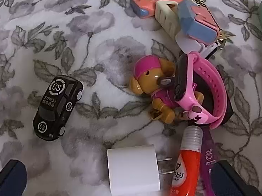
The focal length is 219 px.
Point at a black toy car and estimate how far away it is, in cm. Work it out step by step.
Position in the image: (57, 108)
Edge pixels: (41, 138), (71, 78)
Span in the image = sqrt((71 - 41)**2 + (138 - 78)**2) = 67 px
True span ~ 7.0 cm
Distance = focal length * true span / span in the image = 219 * 7.0 / 67 = 22.9 cm
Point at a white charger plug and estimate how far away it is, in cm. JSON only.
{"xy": [134, 170], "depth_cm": 17.4}
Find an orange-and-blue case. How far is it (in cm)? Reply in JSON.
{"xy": [196, 21], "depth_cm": 18.8}
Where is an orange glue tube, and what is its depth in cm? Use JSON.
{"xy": [184, 175], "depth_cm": 17.0}
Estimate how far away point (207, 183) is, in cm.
18.0
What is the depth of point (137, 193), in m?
0.19
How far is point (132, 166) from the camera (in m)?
0.18
